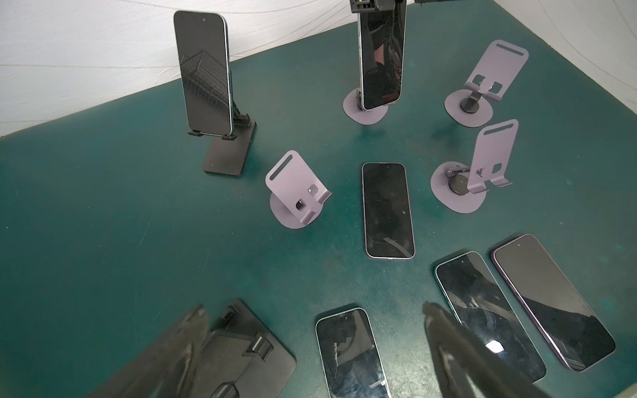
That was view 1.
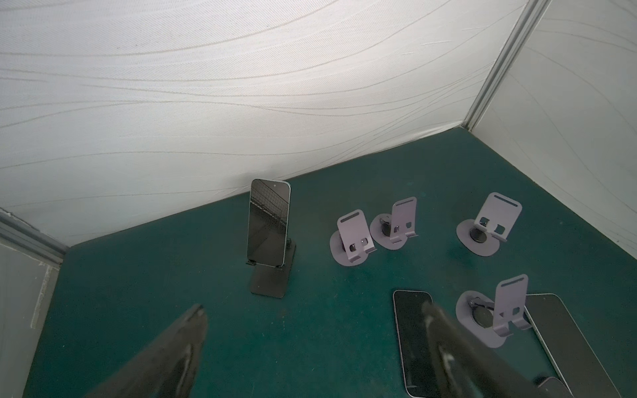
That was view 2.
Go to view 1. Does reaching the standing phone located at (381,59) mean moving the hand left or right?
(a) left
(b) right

(b)

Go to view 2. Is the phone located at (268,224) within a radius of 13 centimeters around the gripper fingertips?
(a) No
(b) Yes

(a)

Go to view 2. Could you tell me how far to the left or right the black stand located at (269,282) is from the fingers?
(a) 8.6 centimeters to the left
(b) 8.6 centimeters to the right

(a)

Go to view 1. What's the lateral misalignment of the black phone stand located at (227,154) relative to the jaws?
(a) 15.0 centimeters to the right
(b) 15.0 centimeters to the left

(b)

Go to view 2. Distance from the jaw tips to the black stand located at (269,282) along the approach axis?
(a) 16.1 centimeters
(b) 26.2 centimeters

(b)

